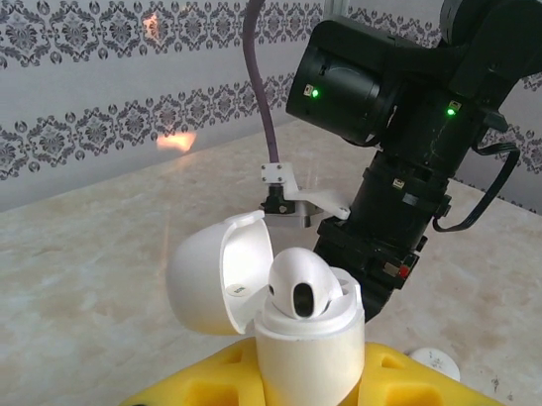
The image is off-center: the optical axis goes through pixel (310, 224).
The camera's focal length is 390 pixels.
**Give the position of the lid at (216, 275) in the camera frame (x forward, y left, z up), in meters.**
(0.066, 0.016, -0.009)

**Please state where the earbud is relative to the camera as three numbers (x, y, z) in meters, using axes x forward, y left, z up.**
(0.069, 0.001, -0.010)

